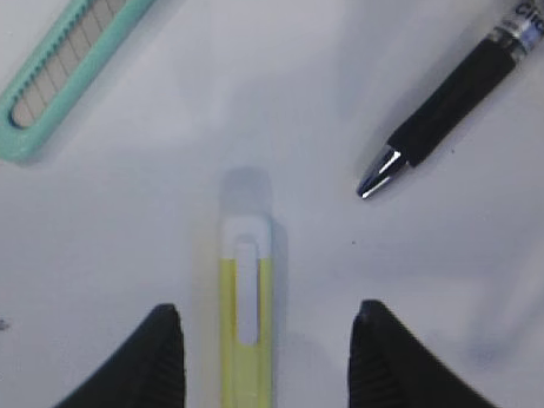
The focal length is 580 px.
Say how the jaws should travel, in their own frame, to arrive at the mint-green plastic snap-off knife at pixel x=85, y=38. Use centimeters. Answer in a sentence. You'd move 4.5 centimeters to the left, 4.8 centimeters up and 5.7 centimeters forward.
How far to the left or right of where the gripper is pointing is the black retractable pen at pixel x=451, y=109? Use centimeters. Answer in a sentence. The left-right offset of the black retractable pen at pixel x=451, y=109 with respect to the end effector is 5.2 centimeters to the right.
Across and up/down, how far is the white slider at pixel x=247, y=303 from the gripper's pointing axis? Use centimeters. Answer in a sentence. Move the gripper 0.4 centimeters to the left and 2.0 centimeters down.
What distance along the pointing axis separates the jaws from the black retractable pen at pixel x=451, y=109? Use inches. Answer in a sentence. Measured along the approach axis, the fingertips are short of the black retractable pen at pixel x=451, y=109 by 2.1 inches.
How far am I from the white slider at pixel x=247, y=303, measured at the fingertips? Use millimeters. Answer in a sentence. Measured at the fingertips, my distance to the white slider at pixel x=247, y=303 is 41 millimeters.
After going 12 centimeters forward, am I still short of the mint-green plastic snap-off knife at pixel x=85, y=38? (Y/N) N.
